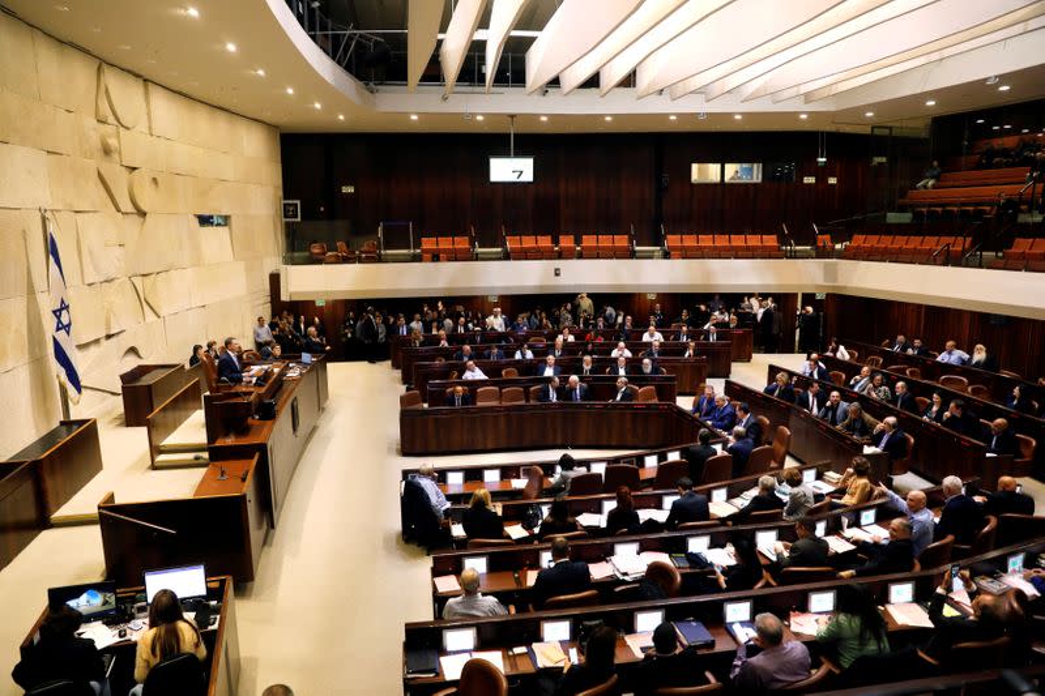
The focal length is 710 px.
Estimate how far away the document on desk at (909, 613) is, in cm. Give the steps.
Endpoints: (886, 612), (928, 614)
Actual span ≈ 29.6 cm
Span in the image = √((928 − 886)² + (614 − 612)²) = 42 px
Distance = focal length × actual span / span in the image = 710 × 29.6 / 42 = 500.4 cm
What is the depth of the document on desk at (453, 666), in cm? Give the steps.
Endpoints: (439, 658), (470, 658)
Actual span ≈ 19.7 cm
Span in the image = 470 − 439 = 31 px
Distance = focal length × actual span / span in the image = 710 × 19.7 / 31 = 451.2 cm
